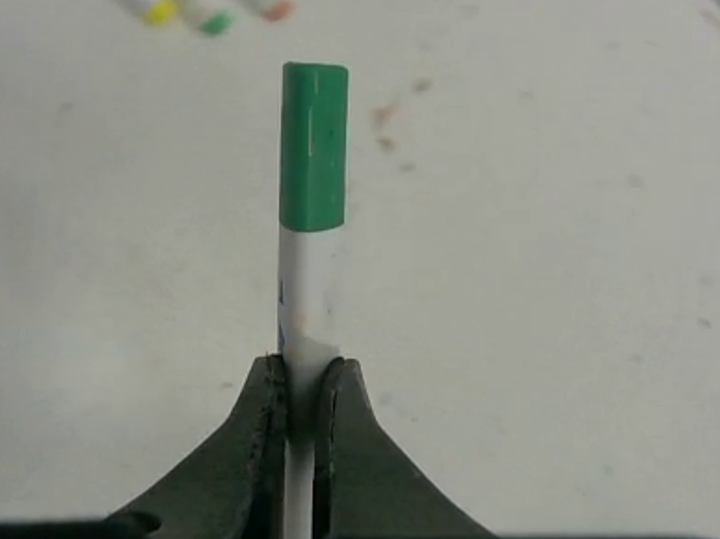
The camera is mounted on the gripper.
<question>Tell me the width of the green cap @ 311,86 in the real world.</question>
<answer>I'd put it at 12 mm.</answer>
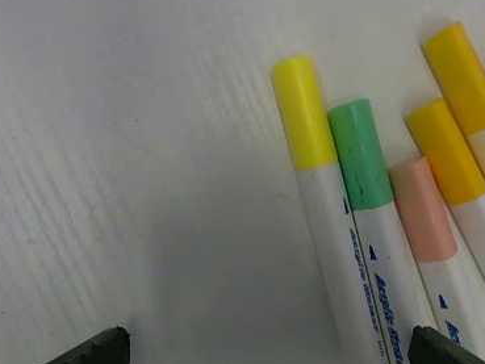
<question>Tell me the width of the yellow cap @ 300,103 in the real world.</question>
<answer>I'd put it at 12 mm.</answer>
